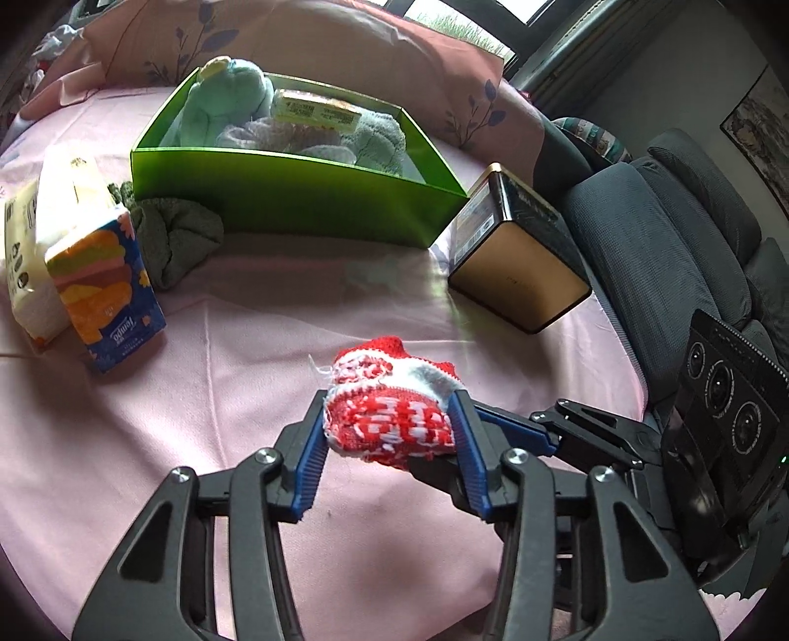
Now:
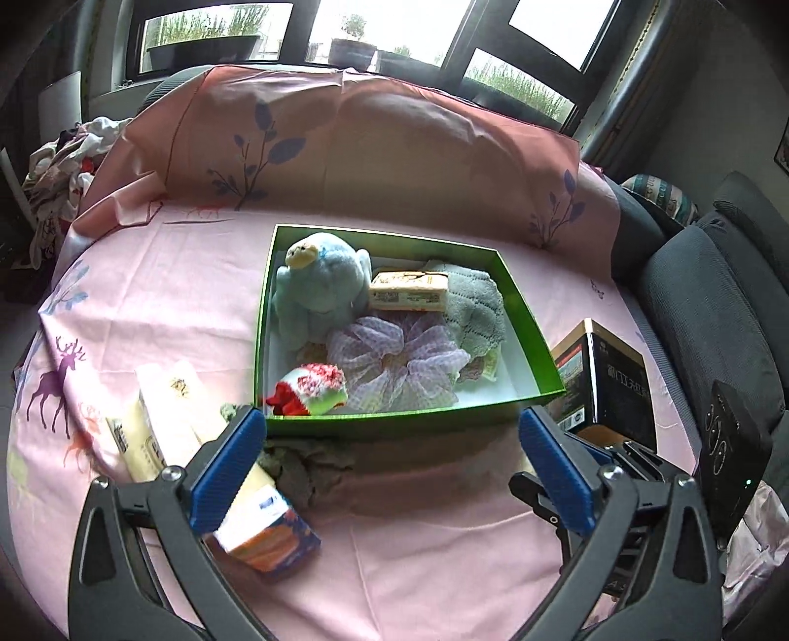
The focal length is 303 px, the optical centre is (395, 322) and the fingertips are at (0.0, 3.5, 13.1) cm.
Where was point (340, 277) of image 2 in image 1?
[244, 82]
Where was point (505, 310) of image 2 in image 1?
[407, 151]
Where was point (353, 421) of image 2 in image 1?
[226, 156]
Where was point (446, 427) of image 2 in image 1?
[338, 229]
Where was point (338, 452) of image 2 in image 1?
[205, 213]
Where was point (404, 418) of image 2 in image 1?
[283, 165]
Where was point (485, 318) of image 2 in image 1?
[383, 148]
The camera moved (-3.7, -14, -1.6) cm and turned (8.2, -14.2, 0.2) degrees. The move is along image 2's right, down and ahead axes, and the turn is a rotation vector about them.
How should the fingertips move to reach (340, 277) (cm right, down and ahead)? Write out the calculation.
Match in image 1: (244, 82)
Lens distortion: too large to triangulate
Depth ~ 24.1 cm
Right of the camera = (x - centre x) * depth / focal length = (340 - 395) * 24.1 / 303 = -4.4 cm
Down from the camera = (y - centre y) * depth / focal length = (277 - 322) * 24.1 / 303 = -3.6 cm
From the fingertips = (right, down, depth) - fingertips = (-4.4, -3.6, 24.1) - (0.0, 3.5, 13.1) = (-4.4, -7.1, 11.0) cm
Would closing now pinch that exact spot? no
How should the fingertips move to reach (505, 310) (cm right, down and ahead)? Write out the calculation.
Match in image 1: (407, 151)
Lens distortion: too large to triangulate
Depth ~ 34.6 cm
Right of the camera ~ 13.2 cm
Down from the camera ~ -1.5 cm
From the fingertips = (right, down, depth) - fingertips = (13.2, -1.5, 34.6) - (0.0, 3.5, 13.1) = (13.2, -5.0, 21.5) cm
Would closing now pinch that exact spot? no
